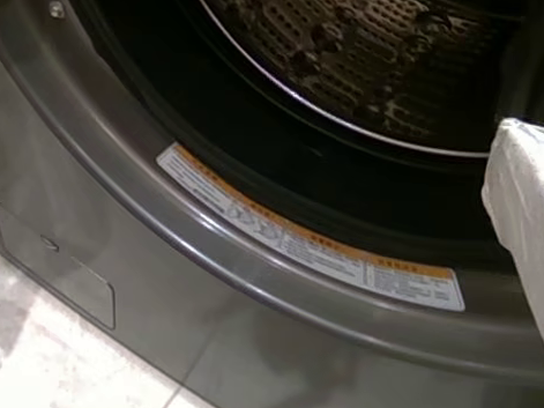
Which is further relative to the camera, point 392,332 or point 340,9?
point 340,9

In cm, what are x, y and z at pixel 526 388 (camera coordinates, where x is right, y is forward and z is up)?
(16.5, 52.8, -12.1)

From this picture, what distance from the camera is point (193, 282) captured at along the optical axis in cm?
64.1

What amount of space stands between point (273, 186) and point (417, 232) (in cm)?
10.7

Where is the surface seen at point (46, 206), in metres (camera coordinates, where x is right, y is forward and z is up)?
(-0.213, 0.685, -0.002)

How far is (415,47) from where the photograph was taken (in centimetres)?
83.0

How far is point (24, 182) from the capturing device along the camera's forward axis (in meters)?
0.68

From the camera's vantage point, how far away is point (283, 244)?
0.58 m

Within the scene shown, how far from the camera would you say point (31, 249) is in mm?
787

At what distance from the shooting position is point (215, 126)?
56.9 centimetres

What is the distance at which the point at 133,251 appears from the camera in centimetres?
65.4

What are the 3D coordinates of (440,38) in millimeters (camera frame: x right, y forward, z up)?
(184, 860, 185)

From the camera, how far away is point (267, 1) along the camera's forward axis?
75.9 cm

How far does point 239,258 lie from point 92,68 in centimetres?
18.7

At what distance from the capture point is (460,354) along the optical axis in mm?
543

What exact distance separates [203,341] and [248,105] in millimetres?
249

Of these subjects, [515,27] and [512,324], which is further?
[515,27]

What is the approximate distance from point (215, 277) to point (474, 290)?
0.654ft

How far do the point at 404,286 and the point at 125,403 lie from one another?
40.2cm

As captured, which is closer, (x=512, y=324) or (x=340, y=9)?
(x=512, y=324)

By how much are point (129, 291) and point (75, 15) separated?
291mm
